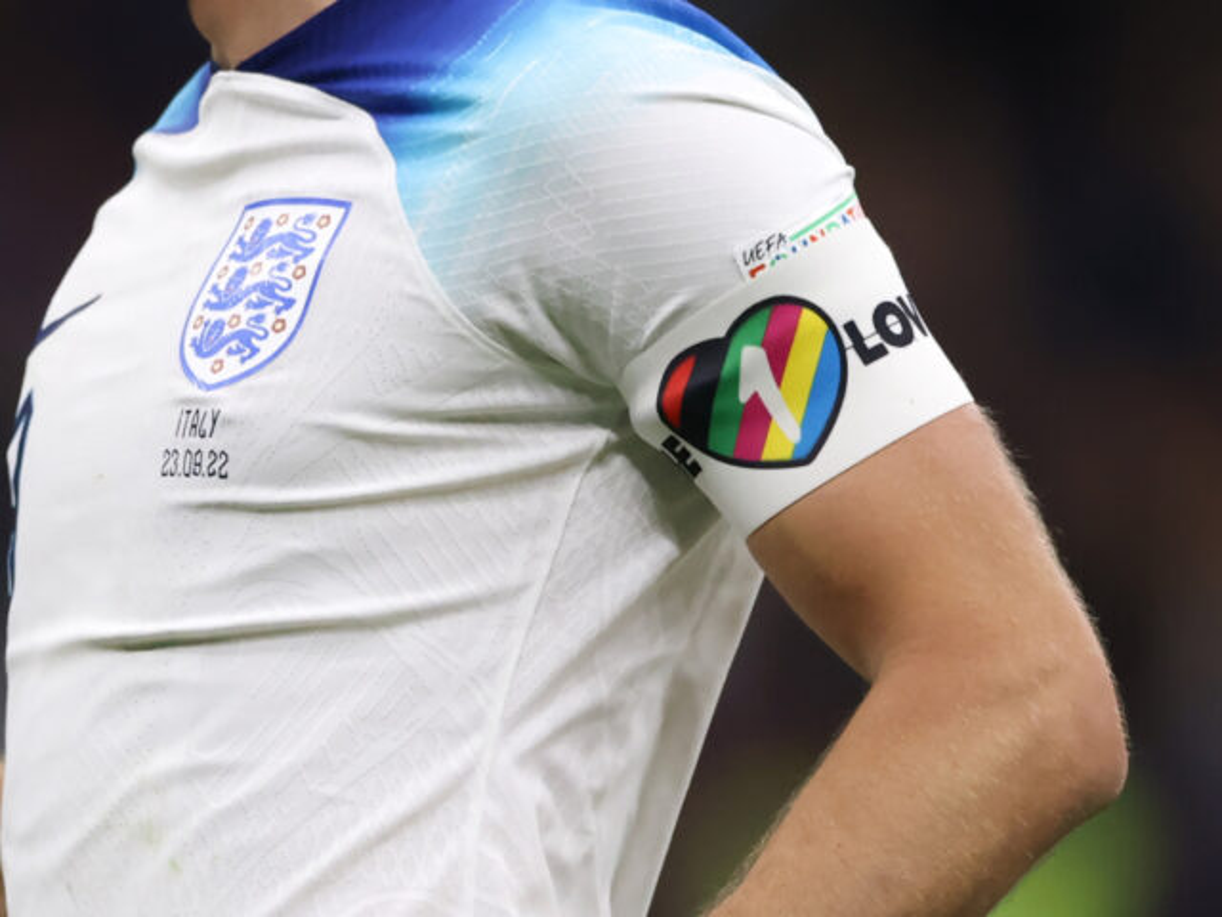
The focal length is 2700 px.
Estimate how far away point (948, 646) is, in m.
0.981
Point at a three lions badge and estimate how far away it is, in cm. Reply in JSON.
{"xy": [258, 289], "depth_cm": 109.9}
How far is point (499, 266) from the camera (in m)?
1.049
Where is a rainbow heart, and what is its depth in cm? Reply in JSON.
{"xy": [758, 386], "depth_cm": 102.0}
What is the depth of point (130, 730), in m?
1.090
